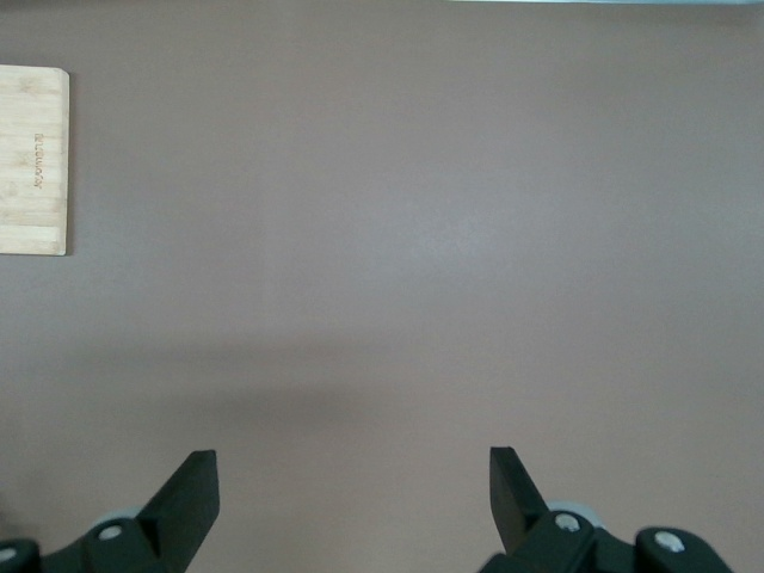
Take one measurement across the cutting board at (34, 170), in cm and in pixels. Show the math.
Real size ≈ 23.6 cm
Opposite edges: (34, 67), (34, 253)
Size in pixels = 253 - 67 = 186 px
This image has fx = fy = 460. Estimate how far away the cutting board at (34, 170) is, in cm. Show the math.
Depth = focal length · real size / size in pixels = 460 · 23.6 / 186 = 58.4 cm
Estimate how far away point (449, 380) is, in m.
0.612
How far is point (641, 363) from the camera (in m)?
0.617
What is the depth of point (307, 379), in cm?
60.7
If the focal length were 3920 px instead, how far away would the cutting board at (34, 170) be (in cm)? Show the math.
Depth = focal length · real size / size in pixels = 3920 · 23.6 / 186 = 497.4 cm
